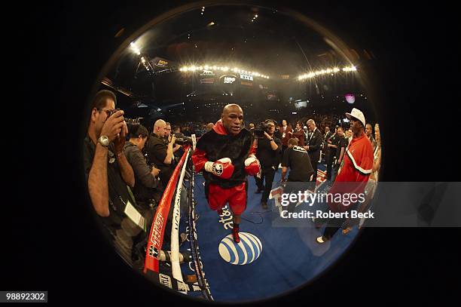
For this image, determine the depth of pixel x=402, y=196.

The estimated depth of pixel x=402, y=196 from the camera is 474.3cm.

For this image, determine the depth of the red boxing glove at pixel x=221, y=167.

The estimated depth of the red boxing glove at pixel x=221, y=167 from the camera is 328.1cm.

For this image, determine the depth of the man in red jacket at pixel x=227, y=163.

The estimated depth of the man in red jacket at pixel x=227, y=163 from the camera is 327.0cm.

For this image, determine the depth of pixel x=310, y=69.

The estimated depth of pixel x=310, y=69 from the camera is 319.5cm.

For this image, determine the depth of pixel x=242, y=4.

The estimated depth of pixel x=242, y=4 from the camera is 330.9cm.

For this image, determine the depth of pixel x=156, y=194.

The estimated depth of pixel x=156, y=194 from the camera is 337.8cm.

